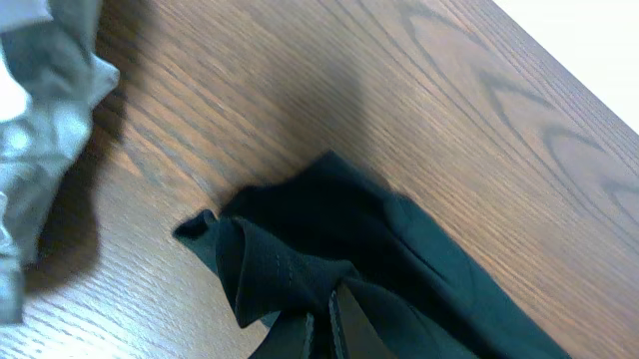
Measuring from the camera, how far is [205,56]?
0.740 ft

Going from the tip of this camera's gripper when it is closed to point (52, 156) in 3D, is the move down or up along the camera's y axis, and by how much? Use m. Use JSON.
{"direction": "up", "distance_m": 0.045}

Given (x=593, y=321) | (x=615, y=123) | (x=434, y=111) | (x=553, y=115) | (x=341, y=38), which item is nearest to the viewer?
(x=341, y=38)

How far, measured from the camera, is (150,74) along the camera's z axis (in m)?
0.210

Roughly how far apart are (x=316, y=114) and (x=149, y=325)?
0.176m

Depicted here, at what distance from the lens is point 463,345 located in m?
0.263

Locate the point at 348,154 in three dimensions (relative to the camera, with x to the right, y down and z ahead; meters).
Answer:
(0.021, -0.020, 0.253)

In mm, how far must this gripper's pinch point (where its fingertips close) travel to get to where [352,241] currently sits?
145

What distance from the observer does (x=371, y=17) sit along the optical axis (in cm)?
28.6

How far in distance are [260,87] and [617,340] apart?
42.5cm

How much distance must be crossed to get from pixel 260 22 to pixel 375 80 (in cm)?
10.4

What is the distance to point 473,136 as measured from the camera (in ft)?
1.003

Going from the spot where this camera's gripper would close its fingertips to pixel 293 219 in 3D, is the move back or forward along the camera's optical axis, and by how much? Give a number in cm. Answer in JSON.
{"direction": "forward", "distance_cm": 12.8}

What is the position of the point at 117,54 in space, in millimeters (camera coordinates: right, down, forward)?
(-131, -80, 204)

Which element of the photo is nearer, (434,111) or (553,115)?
(434,111)

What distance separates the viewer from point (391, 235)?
9.78 inches

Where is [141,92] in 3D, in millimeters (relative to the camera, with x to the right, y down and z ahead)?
(-116, -56, 206)

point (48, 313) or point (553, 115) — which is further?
point (553, 115)

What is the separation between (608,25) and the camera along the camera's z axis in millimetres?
325

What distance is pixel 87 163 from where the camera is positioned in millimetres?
188

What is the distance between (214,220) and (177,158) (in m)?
0.047

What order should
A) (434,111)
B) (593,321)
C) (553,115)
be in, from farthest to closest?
(553,115) → (593,321) → (434,111)

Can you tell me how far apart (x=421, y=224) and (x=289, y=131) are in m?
0.129

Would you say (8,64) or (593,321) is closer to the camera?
(8,64)

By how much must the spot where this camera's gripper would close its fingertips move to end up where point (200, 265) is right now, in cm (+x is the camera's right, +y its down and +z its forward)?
(-7.5, 2.0, 10.5)

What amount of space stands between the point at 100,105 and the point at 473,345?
32.5 centimetres

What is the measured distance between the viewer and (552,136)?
349 millimetres
